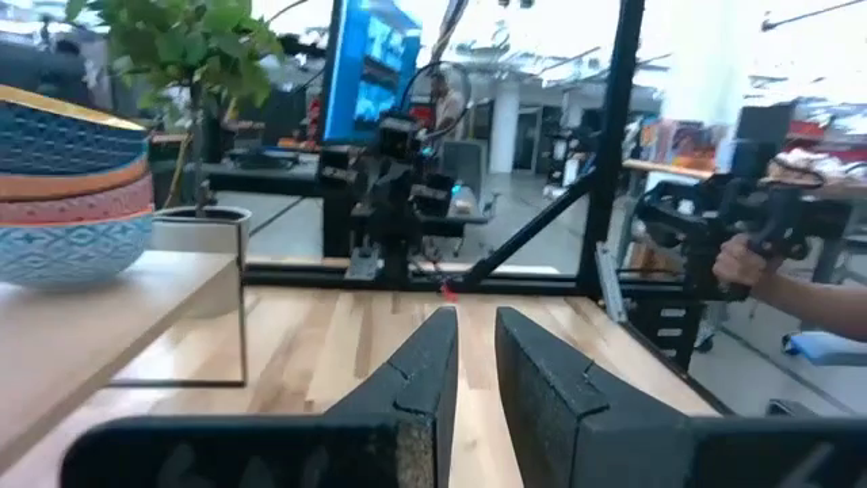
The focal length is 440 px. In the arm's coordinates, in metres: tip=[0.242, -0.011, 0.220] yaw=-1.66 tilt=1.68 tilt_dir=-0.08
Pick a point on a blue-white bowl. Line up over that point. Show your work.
Blue-white bowl: at (58, 256)
Going straight down, the gripper lands: below the image
Gap right in the image ~ -0.260 m
Gap up in the image ~ 0.175 m
Image right, in the arm's axes = (cos(yaw), sin(yaw)) = (cos(-1.66), sin(-1.66)) = (-0.089, -0.996)
Image up, in the arm's axes = (-sin(yaw), cos(yaw)) = (0.996, -0.089)
Move = gap right * image right + gap up * image up = -0.260 * (-0.089, -0.996) + 0.175 * (0.996, -0.089) = (0.197, 0.243) m
New position = tip + move = (0.242, -0.011) + (0.197, 0.243) = (0.439, 0.232) m
Distance to move = sqrt(0.197**2 + 0.243**2) = 0.313 m
Lined up before moving (within 0.02 m)? 0.313 >= 0.02, so no
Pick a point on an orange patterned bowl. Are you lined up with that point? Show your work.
Orange patterned bowl: at (22, 189)
Going straight down, the gripper lands: below the image
Gap right in the image ~ -0.265 m
Gap up in the image ~ 0.162 m
Image right, in the arm's axes = (cos(yaw), sin(yaw)) = (cos(-1.66), sin(-1.66)) = (-0.089, -0.996)
Image up, in the arm's axes = (-sin(yaw), cos(yaw)) = (0.996, -0.089)
Move = gap right * image right + gap up * image up = -0.265 * (-0.089, -0.996) + 0.162 * (0.996, -0.089) = (0.185, 0.250) m
New position = tip + move = (0.242, -0.011) + (0.185, 0.250) = (0.427, 0.239) m
Distance to move = sqrt(0.185**2 + 0.250**2) = 0.311 m
Lined up (within 0.02 m)? 0.311 >= 0.02, so no
